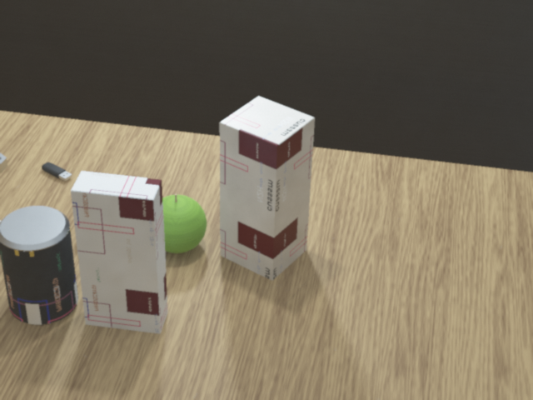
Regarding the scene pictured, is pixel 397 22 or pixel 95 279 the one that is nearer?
pixel 95 279

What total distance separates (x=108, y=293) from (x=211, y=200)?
258 millimetres

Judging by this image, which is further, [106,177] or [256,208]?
[256,208]

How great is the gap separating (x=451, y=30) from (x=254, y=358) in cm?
67.6

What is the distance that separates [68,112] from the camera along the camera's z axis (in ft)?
5.557

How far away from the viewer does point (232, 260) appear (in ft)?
3.812

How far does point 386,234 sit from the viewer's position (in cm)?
121.2

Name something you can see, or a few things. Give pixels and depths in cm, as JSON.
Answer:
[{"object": "can", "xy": [38, 265], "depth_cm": 101.8}]

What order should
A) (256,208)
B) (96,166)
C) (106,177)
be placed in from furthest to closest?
(96,166) → (256,208) → (106,177)

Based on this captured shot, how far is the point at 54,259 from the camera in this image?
1.024 metres

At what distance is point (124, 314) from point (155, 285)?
5.8 cm

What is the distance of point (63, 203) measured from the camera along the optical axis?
1.247 m

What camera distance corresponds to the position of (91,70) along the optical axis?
1.638 meters

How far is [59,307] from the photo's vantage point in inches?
41.79

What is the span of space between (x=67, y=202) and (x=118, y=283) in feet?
0.833

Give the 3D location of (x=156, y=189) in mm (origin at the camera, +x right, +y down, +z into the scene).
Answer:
(-107, -10, 973)

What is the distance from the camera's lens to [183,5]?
154.0cm

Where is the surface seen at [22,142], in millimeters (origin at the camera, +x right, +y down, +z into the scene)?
(-329, -77, 1356)
